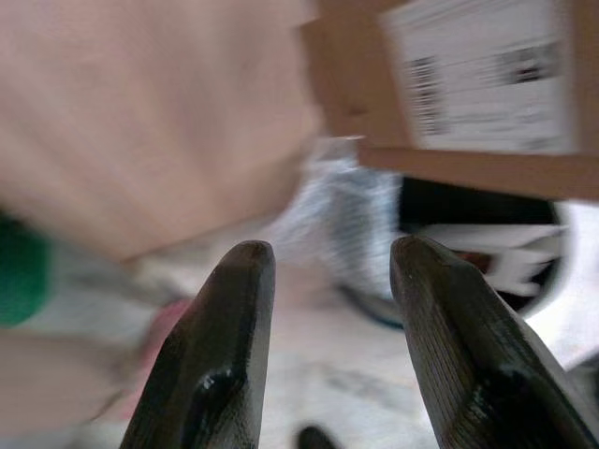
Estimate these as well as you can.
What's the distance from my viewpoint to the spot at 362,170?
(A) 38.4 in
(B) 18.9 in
B
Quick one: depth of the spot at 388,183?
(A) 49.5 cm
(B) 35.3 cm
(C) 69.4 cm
A
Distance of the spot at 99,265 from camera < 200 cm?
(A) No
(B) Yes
B
